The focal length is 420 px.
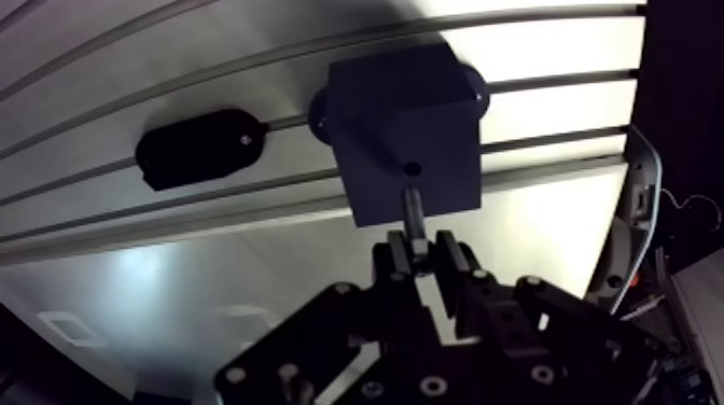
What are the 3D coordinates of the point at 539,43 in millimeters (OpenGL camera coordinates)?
(122, 104, -228)

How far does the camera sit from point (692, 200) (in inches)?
62.03

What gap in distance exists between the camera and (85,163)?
29.6 centimetres

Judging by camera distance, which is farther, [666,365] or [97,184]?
[666,365]

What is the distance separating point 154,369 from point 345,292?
58.0 cm

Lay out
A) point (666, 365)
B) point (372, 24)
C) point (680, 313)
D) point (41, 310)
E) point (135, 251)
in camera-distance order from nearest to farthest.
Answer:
point (372, 24) < point (135, 251) < point (41, 310) < point (666, 365) < point (680, 313)

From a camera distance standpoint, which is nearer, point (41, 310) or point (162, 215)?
point (162, 215)

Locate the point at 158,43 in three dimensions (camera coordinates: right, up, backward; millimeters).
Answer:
(-120, 104, -230)

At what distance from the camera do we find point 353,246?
351 mm

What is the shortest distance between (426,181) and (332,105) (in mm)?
64

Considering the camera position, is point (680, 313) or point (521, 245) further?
point (680, 313)

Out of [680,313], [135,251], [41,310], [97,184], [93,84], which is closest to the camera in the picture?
[93,84]

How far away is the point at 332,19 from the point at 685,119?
1.763 metres

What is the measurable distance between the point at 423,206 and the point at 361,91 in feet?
0.239

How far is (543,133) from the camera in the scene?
10.81 inches

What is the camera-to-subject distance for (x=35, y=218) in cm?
34.6

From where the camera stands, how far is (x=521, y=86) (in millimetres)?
253

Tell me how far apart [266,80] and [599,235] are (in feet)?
1.038

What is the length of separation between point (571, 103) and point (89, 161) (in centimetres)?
37.7

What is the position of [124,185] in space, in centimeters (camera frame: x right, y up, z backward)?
(-18.8, 1.8, -31.4)

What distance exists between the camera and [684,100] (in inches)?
47.00

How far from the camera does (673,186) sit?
1.515 metres

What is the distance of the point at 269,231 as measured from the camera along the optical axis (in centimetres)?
33.6
